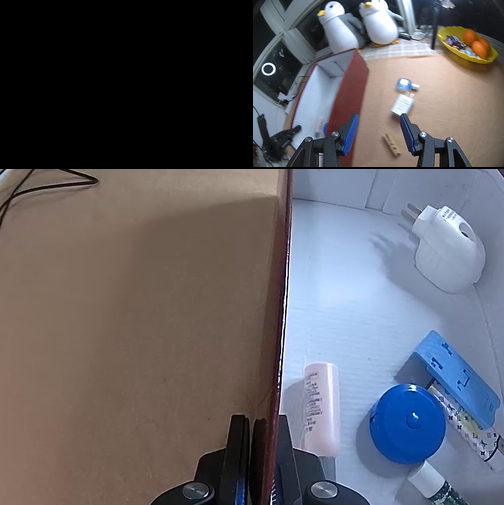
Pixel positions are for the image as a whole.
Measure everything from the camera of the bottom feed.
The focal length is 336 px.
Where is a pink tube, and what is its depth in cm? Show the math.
Location: (323, 407)
Edge pixels: (302, 419), (340, 422)
Size in the image = sqrt((340 - 302)^2 + (422 - 419)^2) = 38 px
Physical size ≈ 2.1 cm
Depth = focal length * physical size / size in the image = 336 * 2.1 / 38 = 18.6 cm
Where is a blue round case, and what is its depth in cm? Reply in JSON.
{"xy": [408, 424], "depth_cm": 18.0}
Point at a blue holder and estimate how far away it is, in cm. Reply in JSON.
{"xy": [456, 377], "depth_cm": 19.7}
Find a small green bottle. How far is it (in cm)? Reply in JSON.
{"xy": [451, 503], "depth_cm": 15.5}
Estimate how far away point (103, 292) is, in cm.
23.5
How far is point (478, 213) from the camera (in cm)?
24.7
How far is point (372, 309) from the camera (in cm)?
23.8
